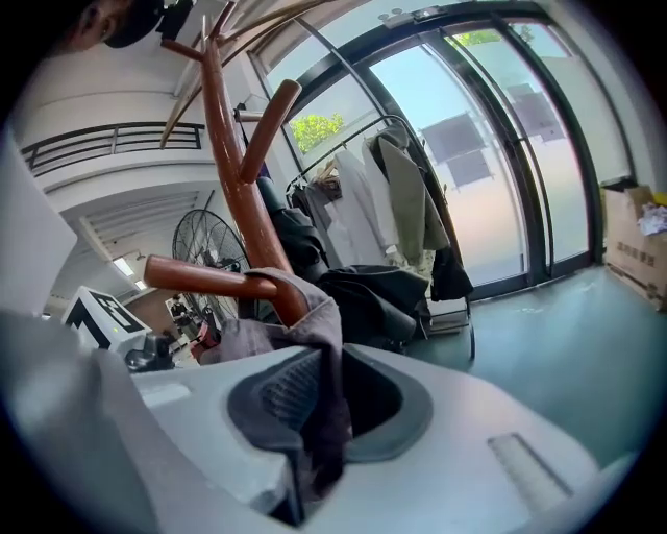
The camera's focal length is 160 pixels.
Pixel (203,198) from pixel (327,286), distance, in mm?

2911 mm

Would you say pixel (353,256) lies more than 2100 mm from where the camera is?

No

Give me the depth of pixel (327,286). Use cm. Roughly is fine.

15 cm

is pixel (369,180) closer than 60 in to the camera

Yes

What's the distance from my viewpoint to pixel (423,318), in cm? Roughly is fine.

87 cm

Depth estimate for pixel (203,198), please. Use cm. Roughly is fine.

191 cm

